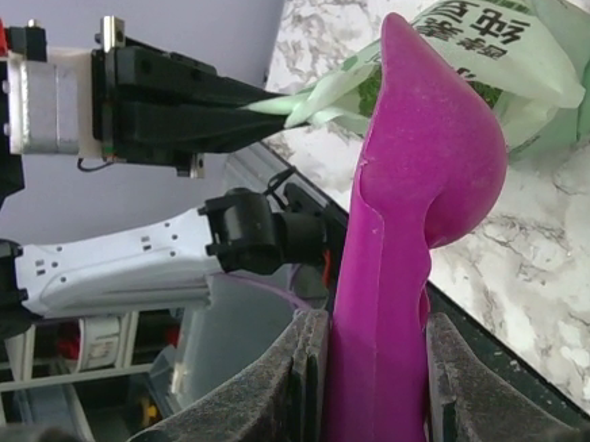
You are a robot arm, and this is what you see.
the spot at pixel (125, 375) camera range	114 inches.
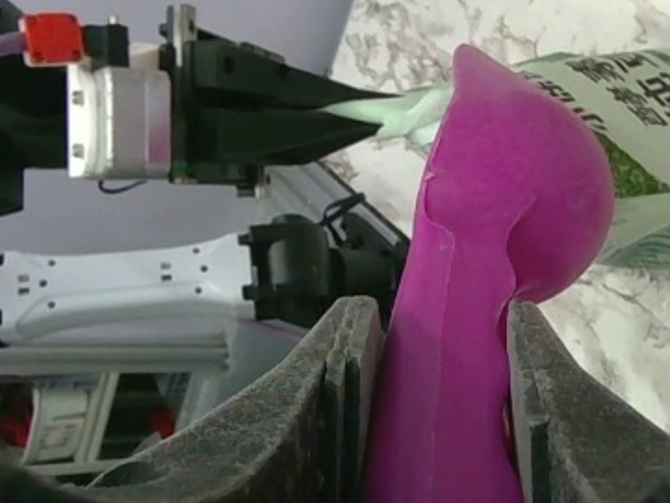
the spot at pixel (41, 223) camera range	36 inches.
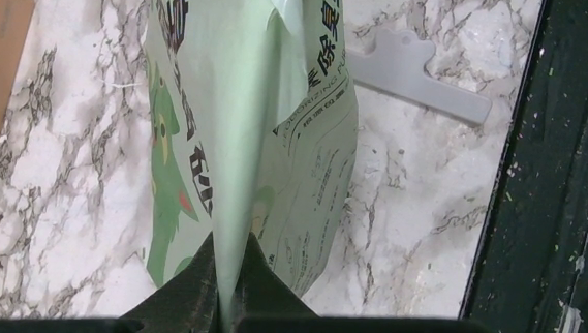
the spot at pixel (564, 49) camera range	14 inches.
